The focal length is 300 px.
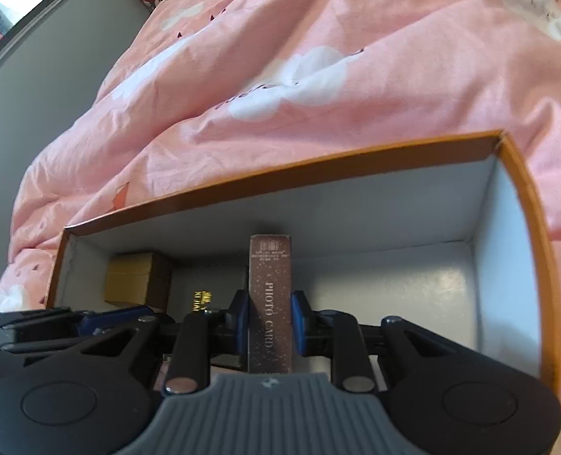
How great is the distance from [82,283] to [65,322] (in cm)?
6.2

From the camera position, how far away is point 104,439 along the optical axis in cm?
3.5

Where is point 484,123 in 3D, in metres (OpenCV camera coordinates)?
(0.150, -0.075, 0.173)

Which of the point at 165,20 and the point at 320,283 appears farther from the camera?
the point at 165,20

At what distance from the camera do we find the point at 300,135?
25.5cm

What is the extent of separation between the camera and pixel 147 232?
0.19 metres

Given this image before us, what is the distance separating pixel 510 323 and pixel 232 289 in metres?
0.18

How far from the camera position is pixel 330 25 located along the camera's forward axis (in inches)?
9.66

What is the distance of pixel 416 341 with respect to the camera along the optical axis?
0.245 ft

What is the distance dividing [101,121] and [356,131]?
1.081 ft

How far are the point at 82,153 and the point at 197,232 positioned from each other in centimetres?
29.6

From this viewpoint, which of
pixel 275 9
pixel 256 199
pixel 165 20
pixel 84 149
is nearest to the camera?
pixel 256 199

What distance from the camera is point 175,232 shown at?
189 mm

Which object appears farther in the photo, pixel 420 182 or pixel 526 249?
pixel 420 182

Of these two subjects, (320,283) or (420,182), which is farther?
(320,283)

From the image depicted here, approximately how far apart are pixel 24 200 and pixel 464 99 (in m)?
0.62

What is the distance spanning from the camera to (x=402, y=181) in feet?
0.40

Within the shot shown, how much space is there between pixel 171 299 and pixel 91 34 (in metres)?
1.68

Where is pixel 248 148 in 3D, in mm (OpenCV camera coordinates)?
(-31, -76, 279)

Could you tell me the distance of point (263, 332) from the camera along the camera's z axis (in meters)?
0.13

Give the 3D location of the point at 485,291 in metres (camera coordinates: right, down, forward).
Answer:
(0.125, 0.039, 0.149)

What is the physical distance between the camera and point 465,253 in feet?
0.58

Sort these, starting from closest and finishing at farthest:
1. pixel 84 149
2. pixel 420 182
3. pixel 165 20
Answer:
1. pixel 420 182
2. pixel 84 149
3. pixel 165 20
